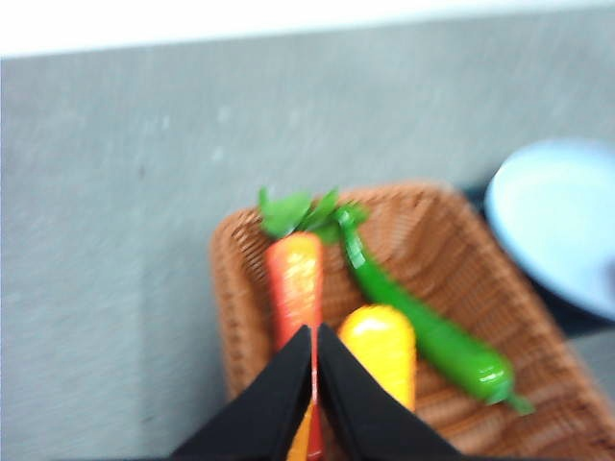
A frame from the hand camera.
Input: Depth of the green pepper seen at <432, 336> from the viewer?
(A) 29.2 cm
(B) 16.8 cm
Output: A
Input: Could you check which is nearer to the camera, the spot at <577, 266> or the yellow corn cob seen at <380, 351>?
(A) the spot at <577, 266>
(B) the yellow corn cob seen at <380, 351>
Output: B
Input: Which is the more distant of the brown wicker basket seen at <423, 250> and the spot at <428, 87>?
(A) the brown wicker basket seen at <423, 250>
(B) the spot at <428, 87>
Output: B
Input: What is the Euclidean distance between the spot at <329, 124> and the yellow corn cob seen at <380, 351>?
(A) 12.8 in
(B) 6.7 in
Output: A
